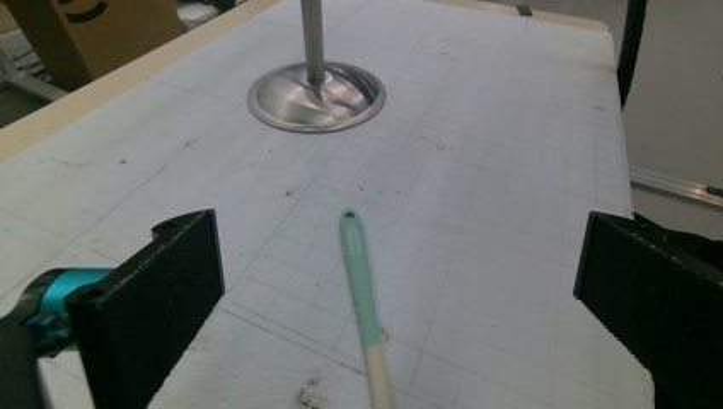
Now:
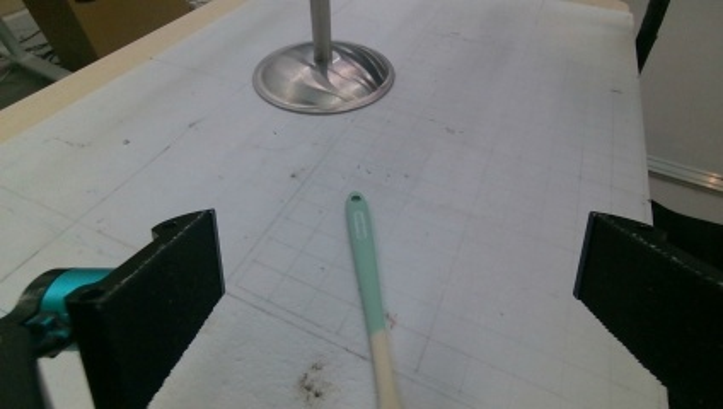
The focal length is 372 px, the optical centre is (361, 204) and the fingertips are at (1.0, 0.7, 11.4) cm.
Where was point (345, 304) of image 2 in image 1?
[340, 319]
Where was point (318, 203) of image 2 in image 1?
[312, 220]
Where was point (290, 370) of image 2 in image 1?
[287, 386]
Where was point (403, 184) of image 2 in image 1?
[395, 201]
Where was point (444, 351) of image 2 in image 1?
[438, 365]
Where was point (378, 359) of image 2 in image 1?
[373, 373]
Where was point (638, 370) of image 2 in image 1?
[625, 378]
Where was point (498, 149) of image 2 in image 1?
[487, 165]
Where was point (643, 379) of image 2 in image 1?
[631, 386]
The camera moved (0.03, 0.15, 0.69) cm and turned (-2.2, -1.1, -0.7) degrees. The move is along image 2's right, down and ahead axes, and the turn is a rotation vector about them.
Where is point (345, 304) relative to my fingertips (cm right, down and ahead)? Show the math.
Same point in image 1: (340, 319)
Lens distortion: small
With the camera's turn undone = (340, 319) rotated by (2.2, 1.1, 0.7) degrees = (346, 303)
Disparity in x = 346 − 345 = 1 px, too small to triangulate
Depth ≈ 22.2 cm
Right of the camera = (x − centre x) × depth ÷ focal length = (345 − 361) × 22.2 ÷ 372 = -1.0 cm
Down from the camera = (y − centre y) × depth ÷ focal length = (304 − 204) × 22.2 ÷ 372 = 6.0 cm
Offset = (right, down, depth) − fingertips = (-1.0, 6.0, 22.2) − (1.0, 0.7, 11.4) = (-2.0, 5.3, 10.8) cm
Between the fingers? no
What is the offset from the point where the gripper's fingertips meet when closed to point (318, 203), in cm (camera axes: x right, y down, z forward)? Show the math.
Same point in image 1: (312, 220)
Lens distortion: small
With the camera's turn undone = (312, 220) rotated by (2.2, 1.1, 0.7) degrees = (319, 205)
Disparity in y = 205 − 203 = 2 px, too small to triangulate
Depth ≈ 27.4 cm
Right of the camera = (x − centre x) × depth ÷ focal length = (318 − 361) × 27.4 ÷ 372 = -3.2 cm
Down from the camera = (y − centre y) × depth ÷ focal length = (203 − 204) × 27.4 ÷ 372 = -0.1 cm
Offset = (right, down, depth) − fingertips = (-3.2, -0.1, 27.4) − (1.0, 0.7, 11.4) = (-4.2, -0.8, 16.0) cm
Between the fingers? no
